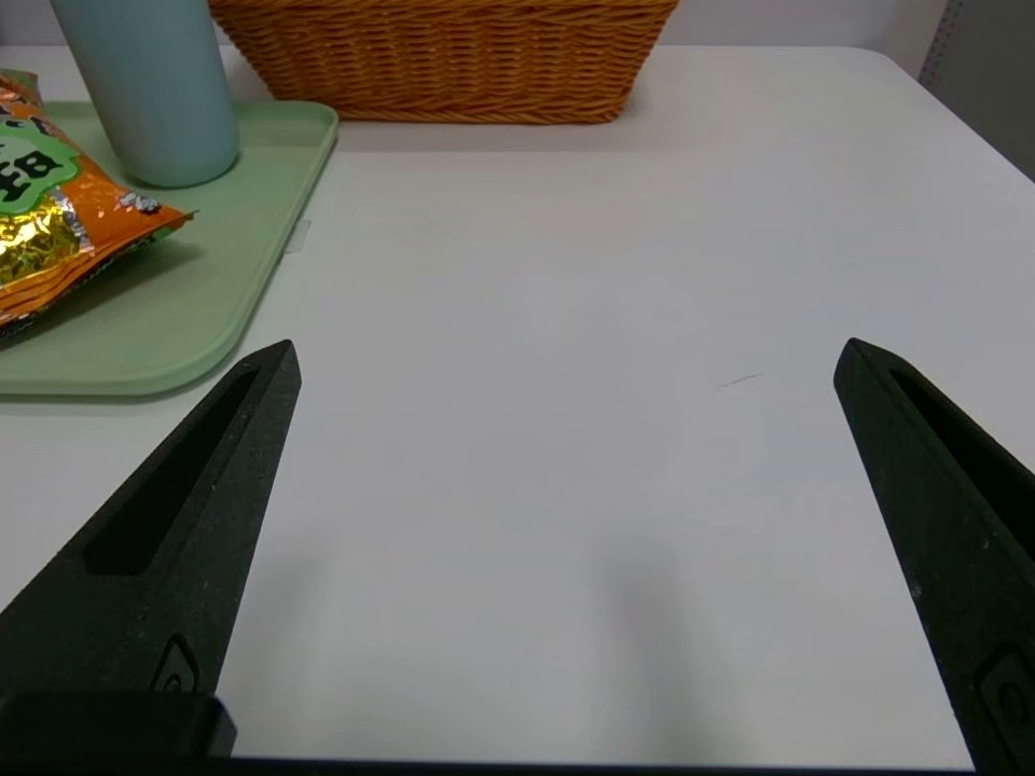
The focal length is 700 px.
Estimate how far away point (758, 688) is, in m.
0.18
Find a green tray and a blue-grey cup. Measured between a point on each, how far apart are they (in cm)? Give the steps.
Green tray: at (141, 330), depth ≈ 29.2 cm
Blue-grey cup: at (141, 41), depth ≈ 32.7 cm
Offset in the image plane ≈ 14.1 cm
Depth offset = 32.7 − 29.2 = 3.5 cm
Distance = √(offset in the image plane² + depth offset²) = √(14.1² + 3.5²) = 14.5 cm
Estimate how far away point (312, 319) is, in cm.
30.0
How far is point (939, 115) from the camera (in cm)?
45.9
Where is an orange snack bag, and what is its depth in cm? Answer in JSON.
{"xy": [27, 217], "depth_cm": 28.8}
